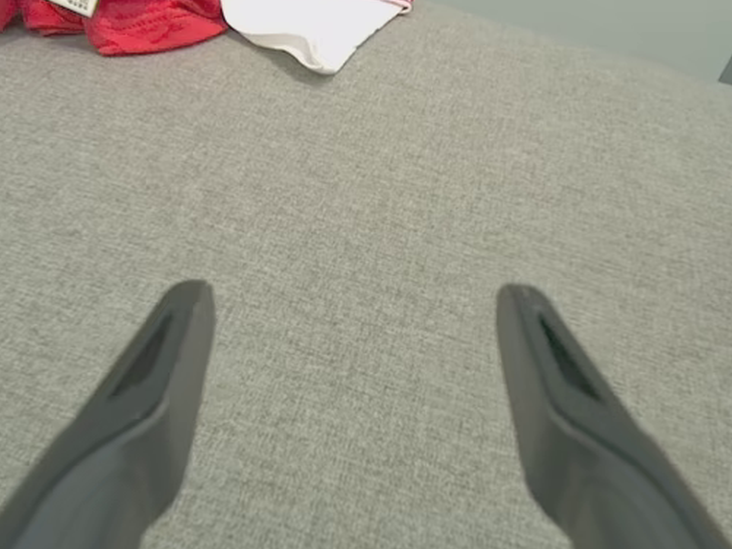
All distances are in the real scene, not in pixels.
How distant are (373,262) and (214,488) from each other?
0.094 metres

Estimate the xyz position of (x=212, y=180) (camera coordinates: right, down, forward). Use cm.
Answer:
(-5.5, -3.4, 25.5)

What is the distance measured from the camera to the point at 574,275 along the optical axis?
0.250 metres

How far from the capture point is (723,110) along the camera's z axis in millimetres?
383

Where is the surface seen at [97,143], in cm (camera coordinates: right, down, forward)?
(-10.0, -4.9, 26.2)

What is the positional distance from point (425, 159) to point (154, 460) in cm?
22.2

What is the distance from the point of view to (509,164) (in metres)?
0.293

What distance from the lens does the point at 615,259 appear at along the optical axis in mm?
260

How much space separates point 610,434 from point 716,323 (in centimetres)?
18.9

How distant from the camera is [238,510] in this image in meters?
0.173

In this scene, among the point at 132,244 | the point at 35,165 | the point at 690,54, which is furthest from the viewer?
the point at 690,54

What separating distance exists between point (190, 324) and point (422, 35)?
327 mm

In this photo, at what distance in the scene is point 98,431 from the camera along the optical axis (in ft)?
0.252

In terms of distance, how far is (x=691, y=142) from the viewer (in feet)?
1.117

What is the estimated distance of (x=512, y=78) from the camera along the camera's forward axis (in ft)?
1.180

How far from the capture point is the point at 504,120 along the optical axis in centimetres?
32.1

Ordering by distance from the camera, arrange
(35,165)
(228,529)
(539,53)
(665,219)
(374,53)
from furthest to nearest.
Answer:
(539,53), (374,53), (665,219), (35,165), (228,529)

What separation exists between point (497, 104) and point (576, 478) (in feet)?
0.902

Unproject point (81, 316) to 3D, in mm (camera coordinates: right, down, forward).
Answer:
(-83, 12, 204)

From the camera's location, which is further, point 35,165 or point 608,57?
point 608,57

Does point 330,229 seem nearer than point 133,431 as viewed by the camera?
No

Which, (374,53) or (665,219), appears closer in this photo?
(665,219)

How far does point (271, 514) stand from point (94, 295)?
86mm
